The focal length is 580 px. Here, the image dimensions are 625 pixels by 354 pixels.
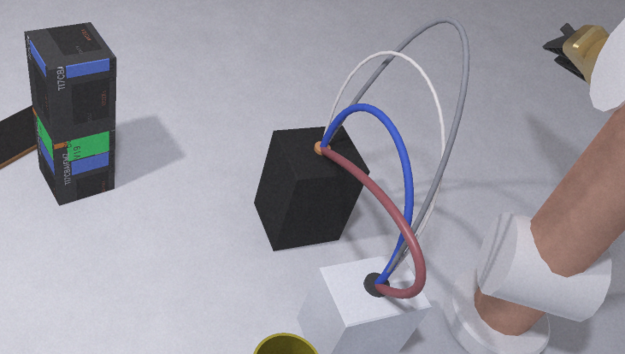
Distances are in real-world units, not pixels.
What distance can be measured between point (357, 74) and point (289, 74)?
14.1 centimetres

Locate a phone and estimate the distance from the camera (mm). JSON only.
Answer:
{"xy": [0, 143], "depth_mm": 768}

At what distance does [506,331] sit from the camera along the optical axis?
0.72 metres

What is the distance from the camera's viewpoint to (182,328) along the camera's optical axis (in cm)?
66.1

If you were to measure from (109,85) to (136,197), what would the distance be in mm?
182

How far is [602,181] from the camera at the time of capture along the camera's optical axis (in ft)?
1.84

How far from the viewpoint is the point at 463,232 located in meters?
0.89

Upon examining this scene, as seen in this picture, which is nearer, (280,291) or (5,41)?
(280,291)

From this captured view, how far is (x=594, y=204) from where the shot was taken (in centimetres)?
57.6

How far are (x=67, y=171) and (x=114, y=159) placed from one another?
5.8 cm

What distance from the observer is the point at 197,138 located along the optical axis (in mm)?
881

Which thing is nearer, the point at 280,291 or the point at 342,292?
the point at 342,292

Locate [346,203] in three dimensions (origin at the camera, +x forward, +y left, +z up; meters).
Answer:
(0.748, -0.044, -0.035)

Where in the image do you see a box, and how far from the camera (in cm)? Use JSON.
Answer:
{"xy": [73, 109], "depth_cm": 63.9}

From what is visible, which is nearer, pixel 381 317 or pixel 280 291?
pixel 381 317

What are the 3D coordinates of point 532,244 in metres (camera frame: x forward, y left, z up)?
(0.642, -0.241, -0.074)

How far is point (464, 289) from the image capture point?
29.96 inches

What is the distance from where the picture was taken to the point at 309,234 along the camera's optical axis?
770mm

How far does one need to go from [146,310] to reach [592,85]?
545mm
